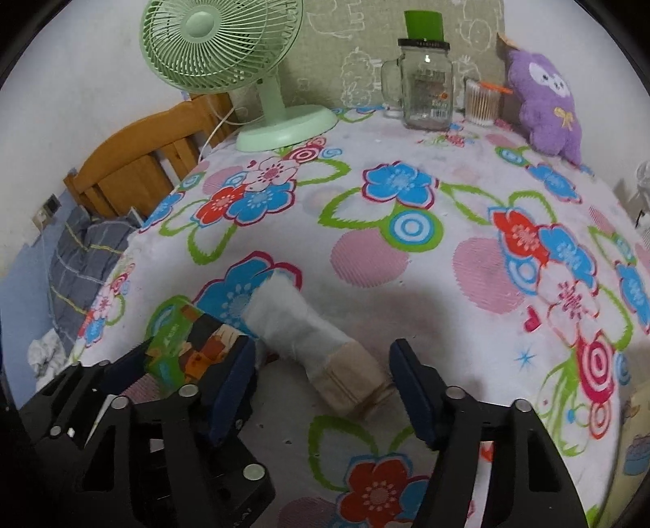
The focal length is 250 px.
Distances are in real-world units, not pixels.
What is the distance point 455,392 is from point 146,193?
2.872ft

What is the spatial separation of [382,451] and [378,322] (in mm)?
71

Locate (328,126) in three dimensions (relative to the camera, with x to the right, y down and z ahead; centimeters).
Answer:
(0.8, -23.0, 32.9)

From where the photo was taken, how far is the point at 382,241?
0.571 ft

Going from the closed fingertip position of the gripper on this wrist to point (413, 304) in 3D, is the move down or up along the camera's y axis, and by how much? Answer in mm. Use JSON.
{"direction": "up", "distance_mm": 21}

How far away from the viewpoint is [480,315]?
0.416 feet

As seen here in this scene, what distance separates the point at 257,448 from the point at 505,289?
17.7cm

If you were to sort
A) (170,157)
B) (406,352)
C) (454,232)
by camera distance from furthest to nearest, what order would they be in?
(170,157) > (454,232) > (406,352)

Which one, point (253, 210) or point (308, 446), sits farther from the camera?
point (253, 210)

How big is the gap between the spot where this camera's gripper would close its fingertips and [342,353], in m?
0.019

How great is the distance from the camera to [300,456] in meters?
0.101

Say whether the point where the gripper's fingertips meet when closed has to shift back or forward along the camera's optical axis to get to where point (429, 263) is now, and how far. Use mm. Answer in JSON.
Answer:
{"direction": "forward", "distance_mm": 26}

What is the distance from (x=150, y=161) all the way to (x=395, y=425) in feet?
2.563

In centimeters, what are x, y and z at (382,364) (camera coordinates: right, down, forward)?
(3.1, 4.5, 12.4)

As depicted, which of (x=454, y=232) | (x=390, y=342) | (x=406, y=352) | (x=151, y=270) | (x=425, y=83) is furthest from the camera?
(x=425, y=83)

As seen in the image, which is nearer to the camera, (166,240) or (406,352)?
(406,352)

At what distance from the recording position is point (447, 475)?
41 mm

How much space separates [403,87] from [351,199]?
0.699ft

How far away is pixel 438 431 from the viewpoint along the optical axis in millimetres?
61

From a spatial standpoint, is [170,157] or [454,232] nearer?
[454,232]

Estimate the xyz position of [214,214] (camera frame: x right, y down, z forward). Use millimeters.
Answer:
(-113, -67, 239)

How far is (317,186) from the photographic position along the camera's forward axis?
0.760 feet

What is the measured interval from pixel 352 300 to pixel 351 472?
9.8 centimetres

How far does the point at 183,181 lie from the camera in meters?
0.322

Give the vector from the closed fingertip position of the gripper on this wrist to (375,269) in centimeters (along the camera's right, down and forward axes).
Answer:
(3.3, -4.2, 3.1)

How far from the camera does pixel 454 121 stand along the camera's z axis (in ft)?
1.015

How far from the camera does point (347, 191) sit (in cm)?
21.8
